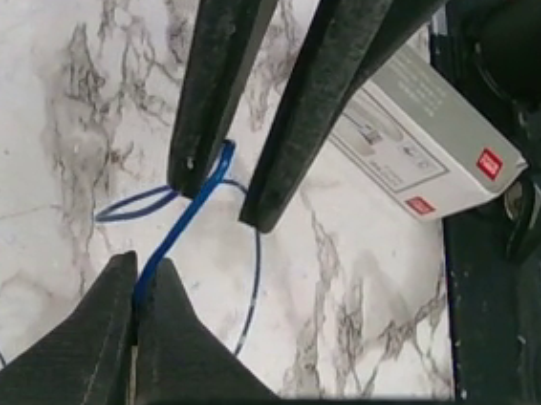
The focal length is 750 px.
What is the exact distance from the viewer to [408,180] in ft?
1.292

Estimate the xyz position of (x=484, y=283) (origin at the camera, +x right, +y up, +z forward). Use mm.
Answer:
(116, -44, 431)

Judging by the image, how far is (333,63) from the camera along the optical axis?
0.094m

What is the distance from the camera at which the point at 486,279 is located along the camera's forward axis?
0.432 m

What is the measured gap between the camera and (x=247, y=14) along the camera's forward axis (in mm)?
95

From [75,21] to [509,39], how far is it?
9.41 inches

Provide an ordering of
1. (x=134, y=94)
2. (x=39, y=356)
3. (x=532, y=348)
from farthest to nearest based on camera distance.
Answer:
(x=532, y=348)
(x=134, y=94)
(x=39, y=356)

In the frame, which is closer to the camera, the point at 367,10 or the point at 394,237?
the point at 367,10

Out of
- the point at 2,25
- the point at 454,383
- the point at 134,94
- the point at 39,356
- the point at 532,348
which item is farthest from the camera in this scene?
the point at 532,348

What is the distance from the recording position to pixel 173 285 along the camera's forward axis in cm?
12.4

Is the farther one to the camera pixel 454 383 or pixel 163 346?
pixel 454 383

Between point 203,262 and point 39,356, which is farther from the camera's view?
point 203,262

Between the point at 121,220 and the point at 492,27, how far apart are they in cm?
24.5

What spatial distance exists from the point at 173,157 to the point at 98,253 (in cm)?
23.3

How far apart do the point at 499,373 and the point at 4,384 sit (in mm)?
378

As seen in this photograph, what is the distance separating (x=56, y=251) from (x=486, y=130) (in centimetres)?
21.5

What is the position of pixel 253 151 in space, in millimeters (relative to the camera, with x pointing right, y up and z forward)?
(-9, 26, 378)

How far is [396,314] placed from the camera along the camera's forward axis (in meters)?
0.397

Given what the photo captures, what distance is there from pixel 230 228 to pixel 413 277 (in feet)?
0.354

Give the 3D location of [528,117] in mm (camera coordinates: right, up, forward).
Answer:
(150, 50, 460)

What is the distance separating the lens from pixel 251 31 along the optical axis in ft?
0.317

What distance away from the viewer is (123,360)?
0.312ft

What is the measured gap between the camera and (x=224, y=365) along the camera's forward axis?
0.297 feet
